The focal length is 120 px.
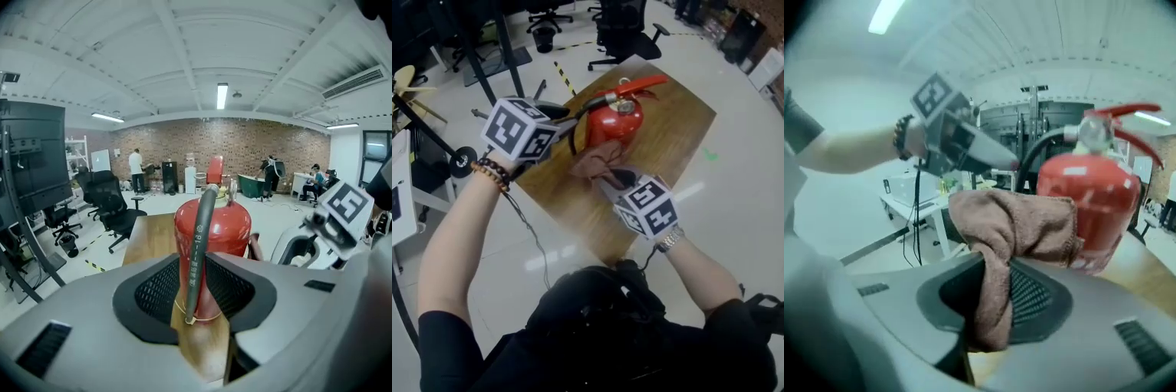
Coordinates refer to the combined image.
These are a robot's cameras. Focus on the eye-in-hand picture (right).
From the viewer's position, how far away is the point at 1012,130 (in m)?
0.967

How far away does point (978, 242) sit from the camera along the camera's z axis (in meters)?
0.104

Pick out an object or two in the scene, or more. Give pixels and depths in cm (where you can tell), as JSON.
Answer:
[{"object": "cloth", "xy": [1010, 231], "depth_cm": 10.1}, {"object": "red cylinder", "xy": [1098, 207]}]

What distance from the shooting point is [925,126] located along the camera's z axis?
0.139m

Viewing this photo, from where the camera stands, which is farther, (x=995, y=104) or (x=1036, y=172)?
(x=995, y=104)

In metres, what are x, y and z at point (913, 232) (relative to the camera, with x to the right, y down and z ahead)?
(-1.166, 0.621, 1.857)

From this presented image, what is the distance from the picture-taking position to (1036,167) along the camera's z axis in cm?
96.9

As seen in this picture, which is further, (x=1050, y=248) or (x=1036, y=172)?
(x=1036, y=172)

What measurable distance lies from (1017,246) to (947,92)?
0.191 m

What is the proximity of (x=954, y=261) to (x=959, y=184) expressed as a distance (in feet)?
6.413

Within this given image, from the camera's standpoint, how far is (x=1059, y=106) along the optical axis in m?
0.730

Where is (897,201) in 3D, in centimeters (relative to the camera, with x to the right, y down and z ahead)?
(-86.5, 6.1, 110.9)

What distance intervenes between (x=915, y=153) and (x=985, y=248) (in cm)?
19.4

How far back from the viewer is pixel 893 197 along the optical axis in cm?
117.2

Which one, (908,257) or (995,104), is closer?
(908,257)

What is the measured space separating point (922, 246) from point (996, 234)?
1.845m

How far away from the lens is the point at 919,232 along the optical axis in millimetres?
1864

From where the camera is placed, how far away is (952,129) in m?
0.146
